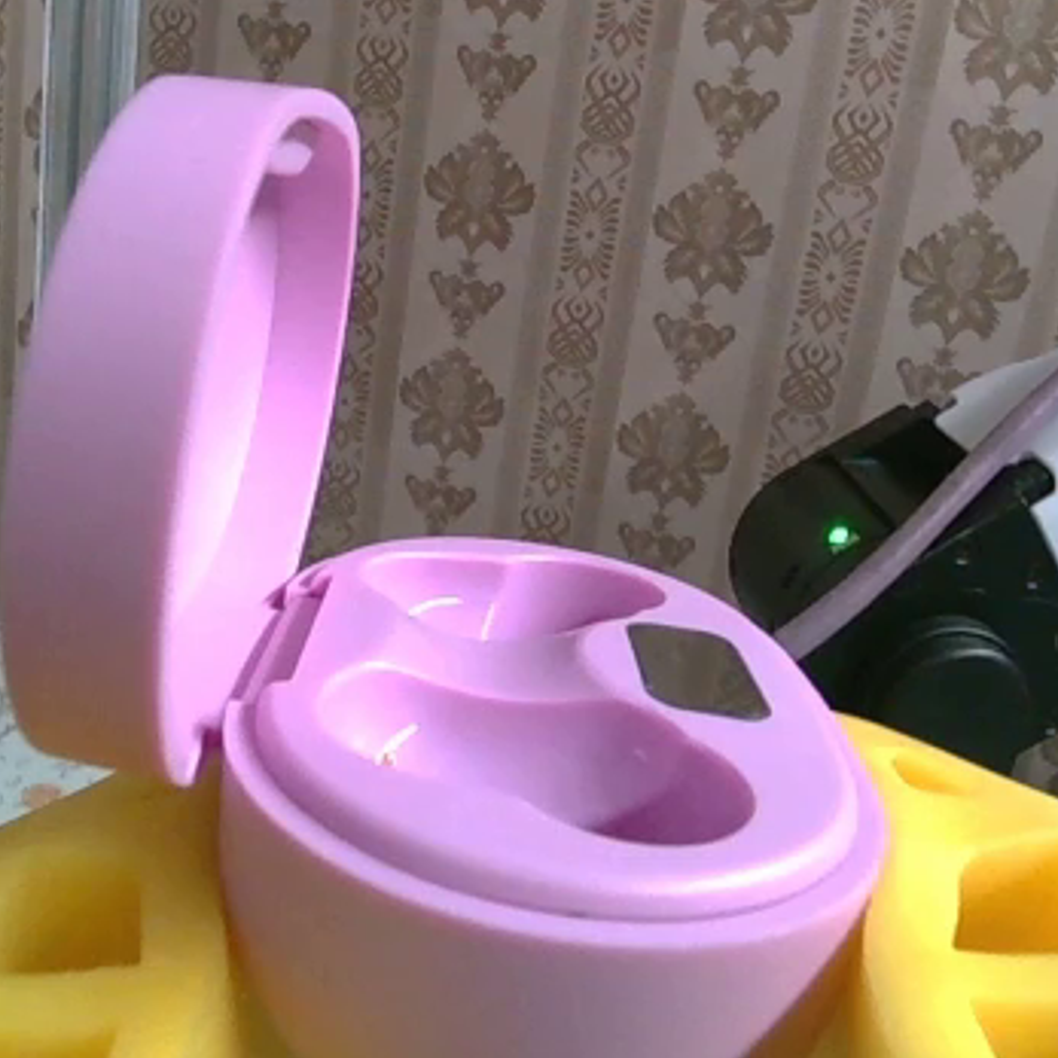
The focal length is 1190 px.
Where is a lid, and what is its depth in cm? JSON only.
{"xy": [178, 388], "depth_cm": 5.8}
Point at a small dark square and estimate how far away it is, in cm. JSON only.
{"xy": [693, 669], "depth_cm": 8.1}
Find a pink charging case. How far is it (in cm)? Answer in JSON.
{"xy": [556, 830], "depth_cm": 5.8}
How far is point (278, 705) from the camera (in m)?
0.07
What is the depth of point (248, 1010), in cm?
6.2
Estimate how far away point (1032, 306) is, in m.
0.65
